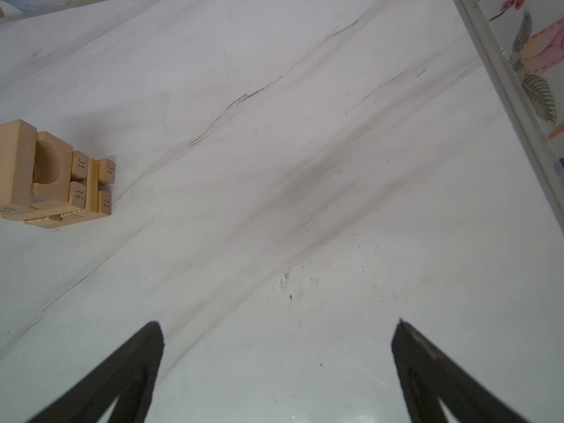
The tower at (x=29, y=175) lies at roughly 199 millimetres from the camera.
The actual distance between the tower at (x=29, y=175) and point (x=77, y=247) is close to 92 millimetres.
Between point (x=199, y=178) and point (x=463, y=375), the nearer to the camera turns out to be point (x=463, y=375).
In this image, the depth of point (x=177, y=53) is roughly 316 millimetres.
